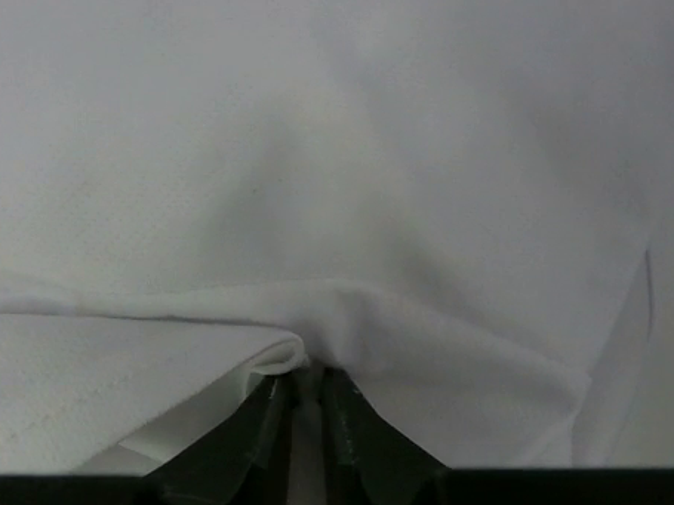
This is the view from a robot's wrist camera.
Is the arm lined up on the white cloth @ <280, 123>, give or take 1.9 cm? Yes or no?
No
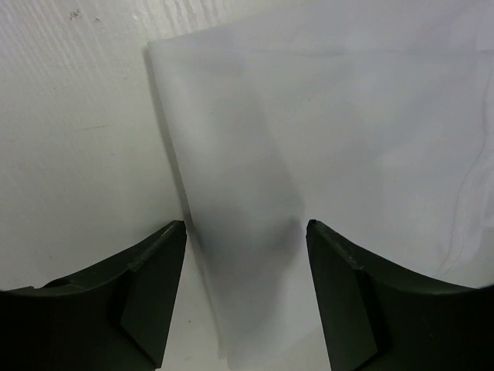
Is the arm lined up on the white t-shirt @ <324, 131>, give or take 3.3 cm? Yes or no?
No
